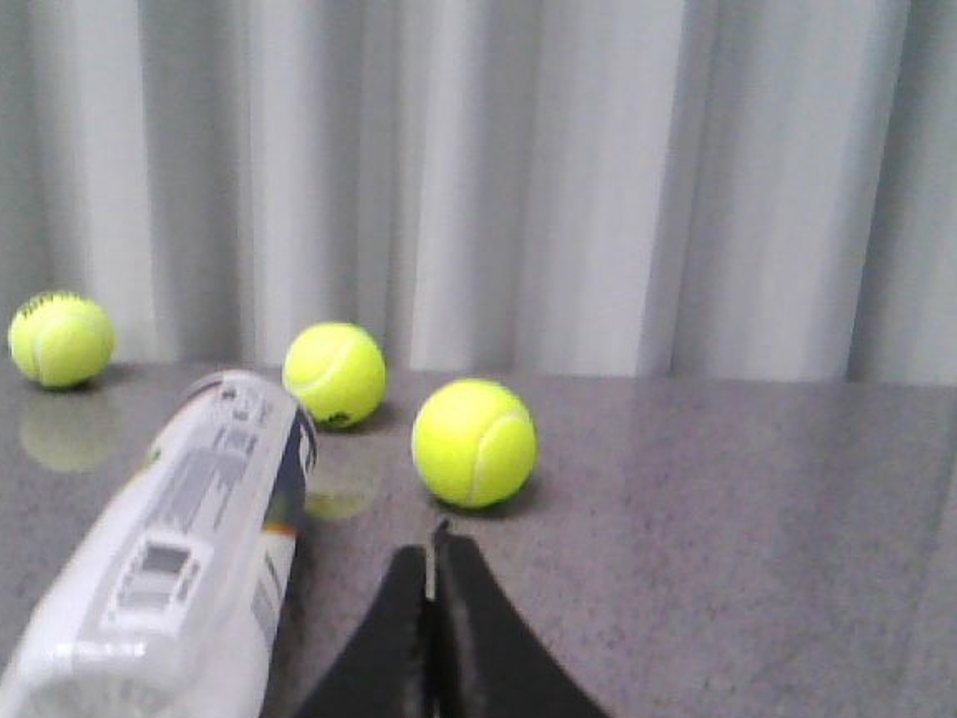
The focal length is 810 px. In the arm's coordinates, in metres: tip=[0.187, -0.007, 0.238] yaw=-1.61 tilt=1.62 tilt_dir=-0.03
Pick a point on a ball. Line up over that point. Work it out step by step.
Ball: pixel (471, 431)
Where the gripper would land: below the image
Error right in the image ≈ 0.019 m
Error up in the image ≈ 0.285 m
Image right, in the arm's axes = (cos(yaw), sin(yaw)) = (cos(-1.61), sin(-1.61)) = (-0.039, -0.999)
Image up, in the arm's axes = (-sin(yaw), cos(yaw)) = (0.999, -0.039)
Move = error right · image right + error up · image up = 0.019 · (-0.039, -0.999) + 0.285 · (0.999, -0.039) = (0.284, -0.030) m
Goal = tip + move = (0.187, -0.007) + (0.284, -0.030) = (0.471, -0.037) m
Length of the move = √(0.284² + (-0.030)²) = 0.286 m
Already lined up (within 0.02 m)? 0.286 ≥ 0.02, so no
